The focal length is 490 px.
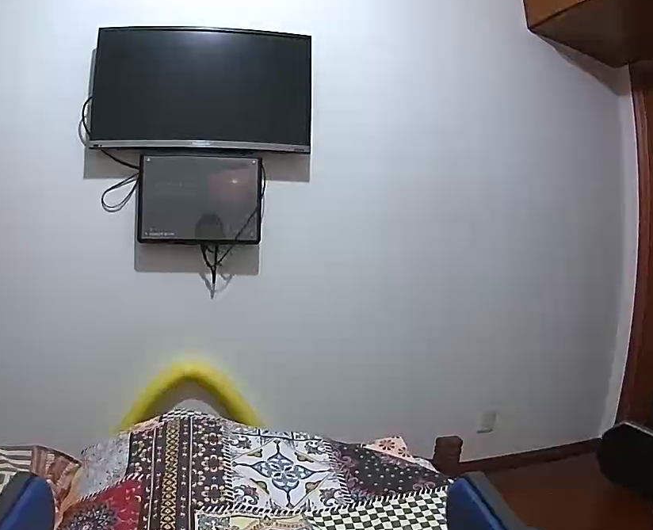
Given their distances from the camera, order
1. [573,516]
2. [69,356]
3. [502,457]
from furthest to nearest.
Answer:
[502,457] > [573,516] > [69,356]

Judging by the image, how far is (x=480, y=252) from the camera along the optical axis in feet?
6.287

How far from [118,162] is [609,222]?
2.222 m

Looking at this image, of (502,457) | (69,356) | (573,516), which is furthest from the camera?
(502,457)

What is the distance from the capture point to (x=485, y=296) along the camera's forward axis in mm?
1936

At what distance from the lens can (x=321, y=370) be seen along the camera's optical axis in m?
1.732

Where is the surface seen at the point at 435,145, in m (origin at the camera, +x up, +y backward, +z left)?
(0.470, -1.834, -0.430)

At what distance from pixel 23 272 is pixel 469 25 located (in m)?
2.008

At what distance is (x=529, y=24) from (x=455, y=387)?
66.98 inches

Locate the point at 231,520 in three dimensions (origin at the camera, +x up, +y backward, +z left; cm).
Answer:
(-38.4, -65.4, 13.7)

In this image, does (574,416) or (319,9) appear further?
(574,416)

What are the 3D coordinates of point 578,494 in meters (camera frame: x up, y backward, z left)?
(-0.953, -1.793, -1.174)

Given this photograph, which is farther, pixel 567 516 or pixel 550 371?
pixel 550 371

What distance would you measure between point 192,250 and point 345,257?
53.4 centimetres

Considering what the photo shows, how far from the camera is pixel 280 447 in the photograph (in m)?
0.880

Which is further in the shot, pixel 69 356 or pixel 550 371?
pixel 550 371

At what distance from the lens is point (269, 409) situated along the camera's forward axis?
5.513ft

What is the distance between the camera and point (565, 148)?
6.739ft

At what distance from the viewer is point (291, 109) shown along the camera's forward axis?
1.591 metres

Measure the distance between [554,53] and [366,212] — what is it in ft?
4.395

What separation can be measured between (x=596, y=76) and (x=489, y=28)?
713 millimetres

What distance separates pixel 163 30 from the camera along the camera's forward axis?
1.449 meters

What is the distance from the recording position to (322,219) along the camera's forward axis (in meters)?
1.706
